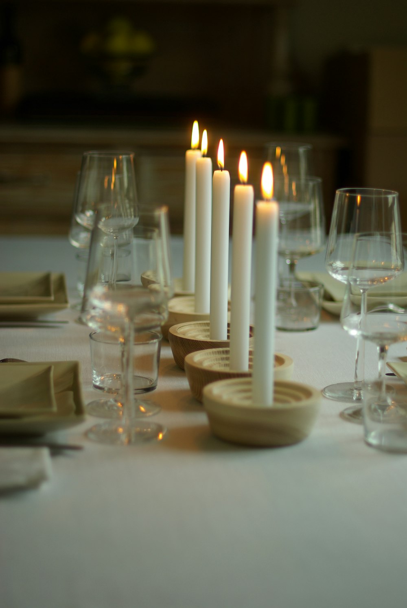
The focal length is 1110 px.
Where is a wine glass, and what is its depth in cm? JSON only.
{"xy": [339, 263], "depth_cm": 129.6}
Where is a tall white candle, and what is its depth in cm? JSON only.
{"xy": [264, 292], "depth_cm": 107.2}
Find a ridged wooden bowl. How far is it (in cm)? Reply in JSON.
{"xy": [260, 418], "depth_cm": 107.1}
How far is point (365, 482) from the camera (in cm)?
104.1
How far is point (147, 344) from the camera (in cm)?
121.3
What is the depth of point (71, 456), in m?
1.076
